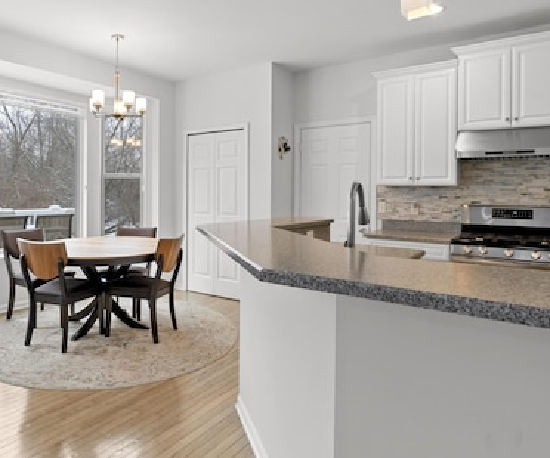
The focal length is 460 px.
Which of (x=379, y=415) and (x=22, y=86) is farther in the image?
(x=22, y=86)

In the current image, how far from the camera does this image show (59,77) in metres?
4.29

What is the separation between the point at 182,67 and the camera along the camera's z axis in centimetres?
496

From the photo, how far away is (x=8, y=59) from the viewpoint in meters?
3.70

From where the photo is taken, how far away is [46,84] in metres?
4.57

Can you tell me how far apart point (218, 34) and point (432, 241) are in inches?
102

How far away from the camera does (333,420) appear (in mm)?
1325

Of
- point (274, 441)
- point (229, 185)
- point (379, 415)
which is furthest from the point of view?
point (229, 185)

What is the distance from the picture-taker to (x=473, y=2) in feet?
11.5

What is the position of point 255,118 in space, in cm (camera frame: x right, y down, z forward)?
(-25, -124, 509)

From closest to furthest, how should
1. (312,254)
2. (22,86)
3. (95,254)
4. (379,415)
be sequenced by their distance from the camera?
(379,415) < (312,254) < (95,254) < (22,86)

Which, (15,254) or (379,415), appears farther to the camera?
(15,254)

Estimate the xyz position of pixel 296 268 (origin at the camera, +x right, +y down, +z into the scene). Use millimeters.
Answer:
(48, 101, 1247)

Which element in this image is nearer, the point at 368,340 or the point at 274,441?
the point at 368,340

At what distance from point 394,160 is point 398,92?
63 centimetres

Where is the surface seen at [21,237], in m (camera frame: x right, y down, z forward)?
(-2.46, 0.08, 4.11)

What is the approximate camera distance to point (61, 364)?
3.04 m

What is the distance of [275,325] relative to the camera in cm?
188

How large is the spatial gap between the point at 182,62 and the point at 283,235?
11.4 feet

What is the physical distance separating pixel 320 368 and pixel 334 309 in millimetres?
215

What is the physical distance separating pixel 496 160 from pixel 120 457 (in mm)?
3847

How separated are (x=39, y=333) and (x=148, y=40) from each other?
279 cm

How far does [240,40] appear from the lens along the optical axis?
4192 millimetres
